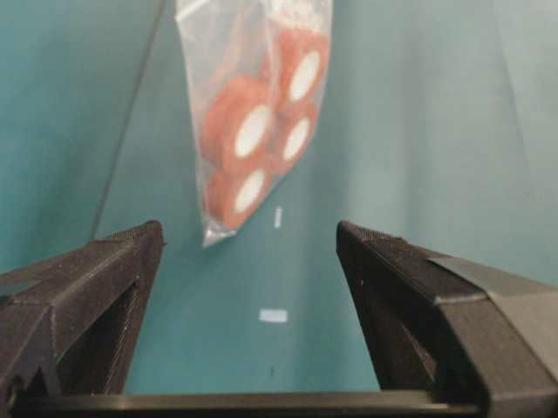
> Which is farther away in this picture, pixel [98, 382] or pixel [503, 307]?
pixel [98, 382]
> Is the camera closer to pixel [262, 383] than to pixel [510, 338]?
no
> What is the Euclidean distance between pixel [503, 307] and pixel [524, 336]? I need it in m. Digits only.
0.006
